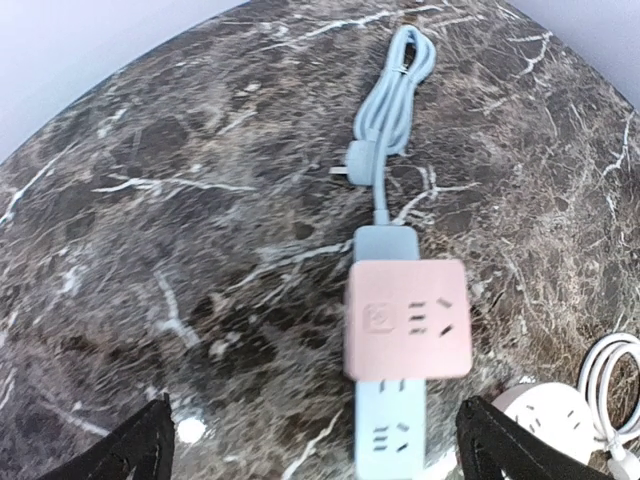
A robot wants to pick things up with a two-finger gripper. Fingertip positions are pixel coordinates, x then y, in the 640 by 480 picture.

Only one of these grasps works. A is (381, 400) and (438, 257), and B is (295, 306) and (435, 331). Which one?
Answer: A

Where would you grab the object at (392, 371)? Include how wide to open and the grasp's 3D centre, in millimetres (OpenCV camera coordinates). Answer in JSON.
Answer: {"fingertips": [[395, 255], [402, 402]], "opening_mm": 85, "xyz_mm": [50, 48, 184]}

